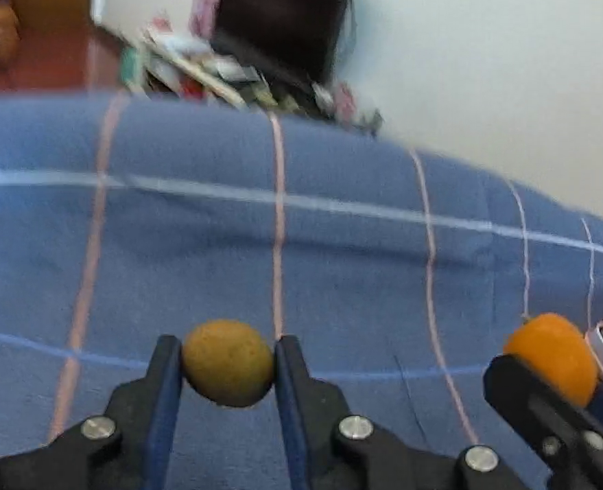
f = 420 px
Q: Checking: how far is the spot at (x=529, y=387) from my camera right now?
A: about 10.9 centimetres
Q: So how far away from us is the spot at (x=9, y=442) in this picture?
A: about 10.9 centimetres
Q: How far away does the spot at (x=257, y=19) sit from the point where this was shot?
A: about 156.2 centimetres
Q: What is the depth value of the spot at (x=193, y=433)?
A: about 14.2 centimetres
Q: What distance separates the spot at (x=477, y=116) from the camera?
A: about 117.6 centimetres
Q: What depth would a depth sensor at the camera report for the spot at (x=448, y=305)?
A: about 23.4 centimetres
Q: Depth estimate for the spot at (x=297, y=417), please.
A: about 8.8 centimetres
